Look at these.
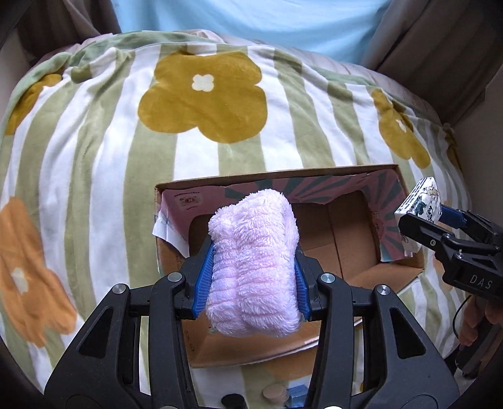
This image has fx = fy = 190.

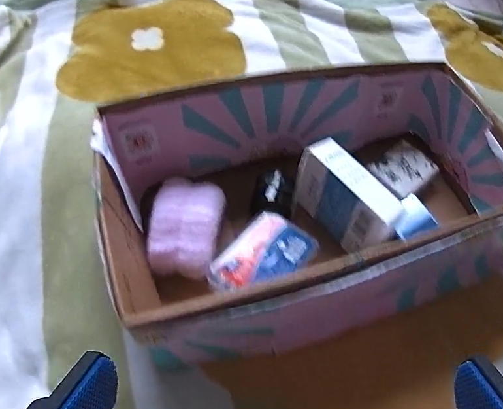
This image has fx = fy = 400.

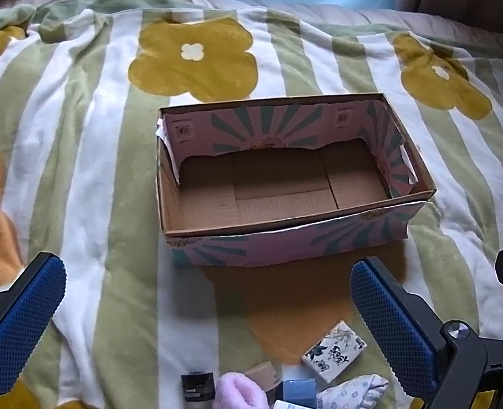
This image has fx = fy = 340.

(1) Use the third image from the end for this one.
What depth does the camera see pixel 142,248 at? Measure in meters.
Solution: 0.227m
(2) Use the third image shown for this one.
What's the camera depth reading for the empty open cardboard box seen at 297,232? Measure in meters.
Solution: 0.369m
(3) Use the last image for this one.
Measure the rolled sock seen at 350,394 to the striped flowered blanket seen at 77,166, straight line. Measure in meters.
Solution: 0.467m
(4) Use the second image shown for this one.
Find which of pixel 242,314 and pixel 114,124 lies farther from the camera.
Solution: Pixel 114,124
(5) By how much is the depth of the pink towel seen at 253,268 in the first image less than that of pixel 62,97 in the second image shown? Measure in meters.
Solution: 0.332m
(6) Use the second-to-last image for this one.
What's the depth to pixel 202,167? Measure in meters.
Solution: 0.355m
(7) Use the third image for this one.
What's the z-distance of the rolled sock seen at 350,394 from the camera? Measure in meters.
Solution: 0.316m
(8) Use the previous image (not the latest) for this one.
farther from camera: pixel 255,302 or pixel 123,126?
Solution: Pixel 123,126
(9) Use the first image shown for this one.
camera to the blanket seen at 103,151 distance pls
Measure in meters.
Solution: 0.233m
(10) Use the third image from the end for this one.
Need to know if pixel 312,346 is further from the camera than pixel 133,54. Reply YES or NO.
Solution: NO
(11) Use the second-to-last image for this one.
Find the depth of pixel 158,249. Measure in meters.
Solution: 0.290m
